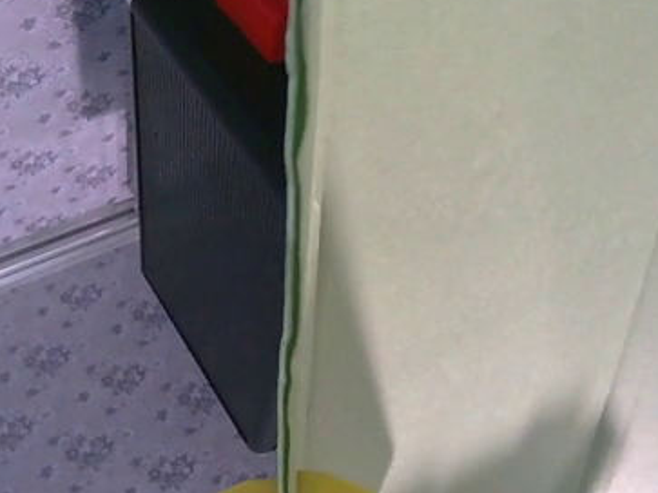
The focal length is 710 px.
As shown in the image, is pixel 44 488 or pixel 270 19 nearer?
pixel 270 19

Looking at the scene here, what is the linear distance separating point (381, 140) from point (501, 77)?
1.03 inches

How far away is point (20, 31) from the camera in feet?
1.893

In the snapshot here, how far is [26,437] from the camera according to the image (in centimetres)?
71.2

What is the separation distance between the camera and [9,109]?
0.638m

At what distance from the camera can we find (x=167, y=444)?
74.0 cm

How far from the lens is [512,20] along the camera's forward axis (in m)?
0.135

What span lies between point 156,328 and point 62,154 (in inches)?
8.84

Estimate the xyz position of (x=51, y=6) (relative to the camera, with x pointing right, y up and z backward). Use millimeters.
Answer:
(-232, 201, -576)

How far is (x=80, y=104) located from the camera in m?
0.683

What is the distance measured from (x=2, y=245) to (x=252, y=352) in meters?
0.475

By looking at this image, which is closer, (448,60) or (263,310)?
(448,60)

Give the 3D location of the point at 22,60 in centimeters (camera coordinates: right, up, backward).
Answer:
(-26.9, 16.3, -60.2)

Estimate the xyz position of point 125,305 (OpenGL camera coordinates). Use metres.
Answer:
(-0.240, -0.069, -0.819)

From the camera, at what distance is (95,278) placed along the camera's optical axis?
82.9cm

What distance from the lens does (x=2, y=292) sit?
0.794m

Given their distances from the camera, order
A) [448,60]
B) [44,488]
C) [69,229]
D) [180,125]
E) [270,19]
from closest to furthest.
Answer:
[448,60] < [270,19] < [180,125] < [44,488] < [69,229]

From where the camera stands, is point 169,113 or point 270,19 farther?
point 169,113

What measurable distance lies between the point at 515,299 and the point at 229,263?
0.939 feet

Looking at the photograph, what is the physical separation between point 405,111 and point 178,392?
68.9 cm

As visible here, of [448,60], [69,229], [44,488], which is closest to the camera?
[448,60]

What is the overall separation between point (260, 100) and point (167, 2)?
92mm

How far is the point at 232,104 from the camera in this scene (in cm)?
35.2
